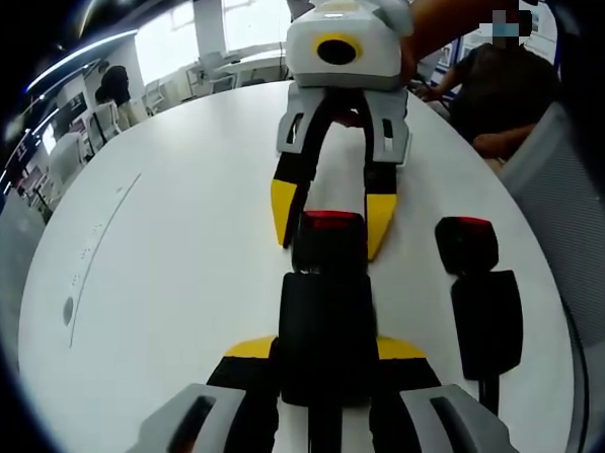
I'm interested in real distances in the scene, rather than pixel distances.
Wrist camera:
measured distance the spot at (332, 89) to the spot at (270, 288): 6 inches.
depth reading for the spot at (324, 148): 10 inches.
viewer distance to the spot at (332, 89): 6 inches.
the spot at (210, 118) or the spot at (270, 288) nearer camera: The spot at (270, 288).
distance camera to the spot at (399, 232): 6 inches.
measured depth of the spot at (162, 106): 116 inches.
